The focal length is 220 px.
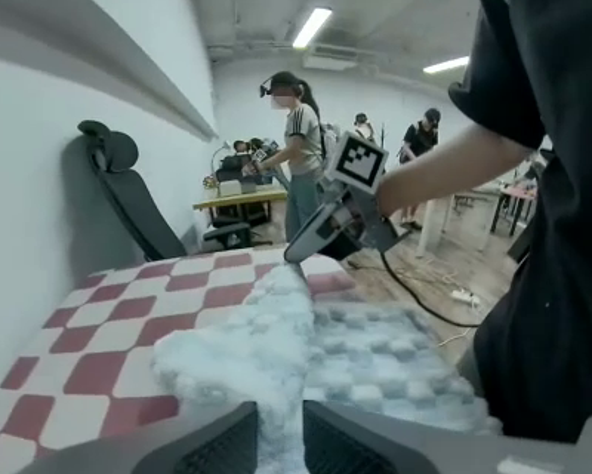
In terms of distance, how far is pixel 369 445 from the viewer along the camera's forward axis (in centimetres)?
5.2

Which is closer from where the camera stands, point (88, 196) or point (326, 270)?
point (326, 270)

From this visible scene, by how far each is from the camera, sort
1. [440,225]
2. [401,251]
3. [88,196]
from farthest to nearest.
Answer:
[440,225]
[401,251]
[88,196]

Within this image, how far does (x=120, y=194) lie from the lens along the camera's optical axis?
1.787 feet

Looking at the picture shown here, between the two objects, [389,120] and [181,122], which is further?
[389,120]

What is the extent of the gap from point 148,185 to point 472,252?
3344 mm

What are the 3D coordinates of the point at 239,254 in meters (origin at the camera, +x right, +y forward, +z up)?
(-0.132, 0.509, -0.037)

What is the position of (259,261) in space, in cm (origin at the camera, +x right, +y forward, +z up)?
(-7.7, 46.8, -5.1)

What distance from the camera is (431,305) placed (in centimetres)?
147.1

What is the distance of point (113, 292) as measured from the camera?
359 mm

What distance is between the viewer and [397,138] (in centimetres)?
490.6

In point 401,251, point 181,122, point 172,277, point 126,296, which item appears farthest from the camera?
point 401,251

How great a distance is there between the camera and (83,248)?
49.3 centimetres

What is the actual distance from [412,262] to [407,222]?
4.104ft

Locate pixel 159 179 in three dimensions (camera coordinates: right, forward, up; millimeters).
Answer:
(-812, 1239, 377)

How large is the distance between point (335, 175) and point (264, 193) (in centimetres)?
129.7

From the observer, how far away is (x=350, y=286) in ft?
1.199

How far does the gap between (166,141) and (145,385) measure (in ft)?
5.601

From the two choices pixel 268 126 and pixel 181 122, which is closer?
pixel 181 122

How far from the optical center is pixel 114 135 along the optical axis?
2.008 ft

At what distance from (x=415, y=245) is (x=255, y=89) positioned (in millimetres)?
4033

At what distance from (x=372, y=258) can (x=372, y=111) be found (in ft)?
13.050

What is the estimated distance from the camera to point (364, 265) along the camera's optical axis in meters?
2.092
